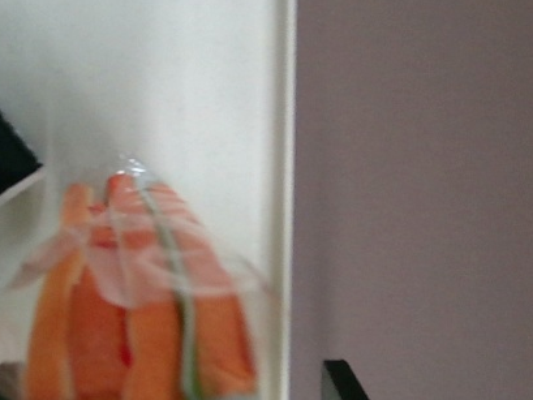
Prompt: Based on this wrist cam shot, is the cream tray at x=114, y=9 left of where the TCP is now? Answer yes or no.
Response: yes

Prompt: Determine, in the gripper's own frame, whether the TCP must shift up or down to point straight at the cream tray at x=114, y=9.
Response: up

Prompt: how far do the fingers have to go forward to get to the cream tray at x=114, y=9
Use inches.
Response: ~2.5 in

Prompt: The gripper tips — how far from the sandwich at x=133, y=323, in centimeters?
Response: ~5.4 cm

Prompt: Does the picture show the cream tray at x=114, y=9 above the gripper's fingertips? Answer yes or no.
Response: yes

